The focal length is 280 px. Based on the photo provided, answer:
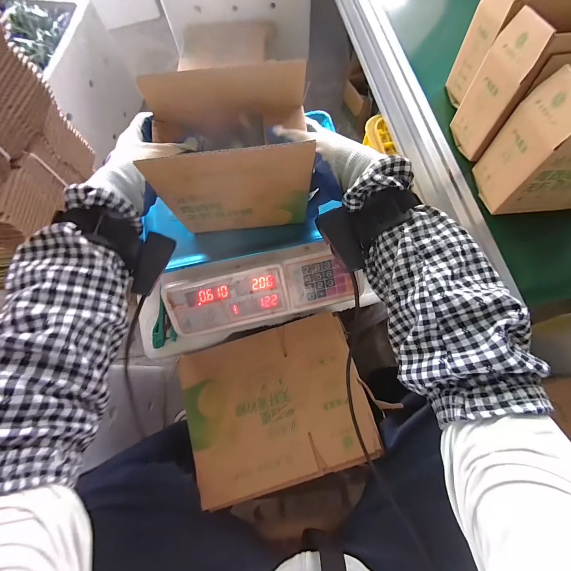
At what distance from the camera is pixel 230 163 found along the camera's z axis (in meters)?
0.28

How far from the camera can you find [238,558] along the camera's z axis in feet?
1.53

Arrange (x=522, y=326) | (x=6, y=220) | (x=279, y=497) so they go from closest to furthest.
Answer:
1. (x=522, y=326)
2. (x=6, y=220)
3. (x=279, y=497)

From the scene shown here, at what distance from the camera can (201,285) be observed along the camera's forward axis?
0.44 meters

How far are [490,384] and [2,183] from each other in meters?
0.65

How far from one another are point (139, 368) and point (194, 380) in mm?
262

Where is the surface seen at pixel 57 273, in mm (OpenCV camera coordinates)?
(-183, -10, 221)

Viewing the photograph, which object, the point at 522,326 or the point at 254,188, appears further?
the point at 254,188

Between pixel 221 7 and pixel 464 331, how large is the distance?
50.07 inches

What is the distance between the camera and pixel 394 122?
0.59 m

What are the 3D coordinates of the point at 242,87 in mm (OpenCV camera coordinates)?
(-47, -220, 305)

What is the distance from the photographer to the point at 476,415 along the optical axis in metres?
0.20

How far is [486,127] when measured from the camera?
434mm

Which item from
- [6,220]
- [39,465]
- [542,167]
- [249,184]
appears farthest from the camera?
[6,220]

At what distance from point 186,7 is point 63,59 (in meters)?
0.47

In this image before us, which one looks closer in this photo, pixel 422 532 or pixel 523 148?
pixel 422 532

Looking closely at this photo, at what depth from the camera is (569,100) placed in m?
0.32

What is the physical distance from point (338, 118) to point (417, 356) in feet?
3.66

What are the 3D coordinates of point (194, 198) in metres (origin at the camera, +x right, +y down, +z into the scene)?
(-0.110, -0.106, 0.334)

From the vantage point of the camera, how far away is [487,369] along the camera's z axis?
196mm

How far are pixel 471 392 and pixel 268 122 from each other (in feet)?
1.14

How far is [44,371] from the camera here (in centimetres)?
19.5

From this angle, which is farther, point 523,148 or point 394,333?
point 523,148
